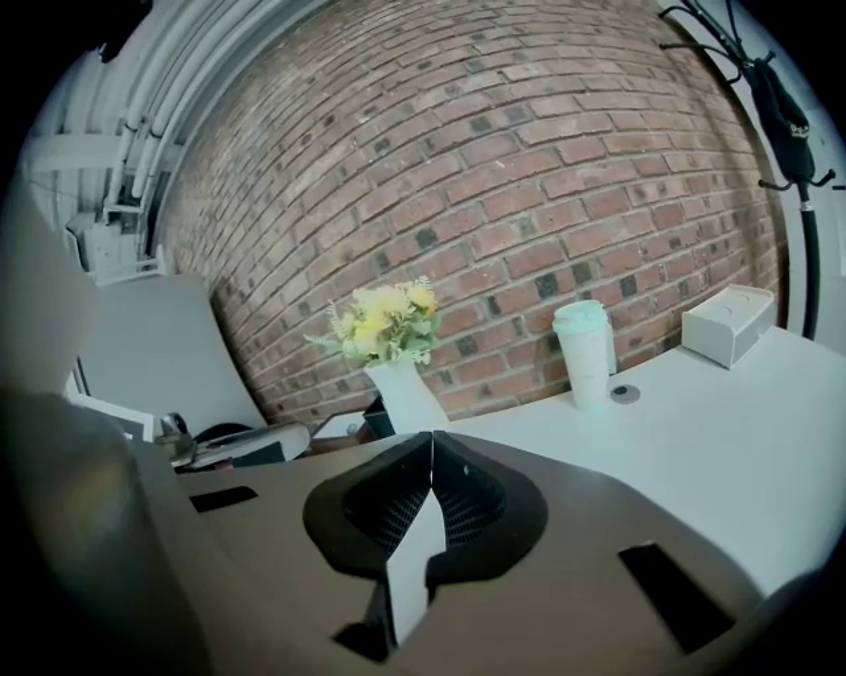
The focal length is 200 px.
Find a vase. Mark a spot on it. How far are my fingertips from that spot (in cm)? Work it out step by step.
Where the fingertips would meet: at (417, 430), depth ≈ 10.7 cm
Vase: at (413, 407), depth ≈ 29.0 cm
Ahead = object depth - fingertip depth = 29.0 - 10.7 = 18.3 cm
Right of the fingertips ≈ -1.9 cm
Down from the fingertips ≈ 5.3 cm
Straight-line distance = √(ahead² + right² + down²) = √(18.3² + (-1.9)² + 5.3²) = 19.1 cm
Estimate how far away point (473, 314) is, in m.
0.397
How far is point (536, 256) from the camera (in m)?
0.338
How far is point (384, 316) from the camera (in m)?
0.263
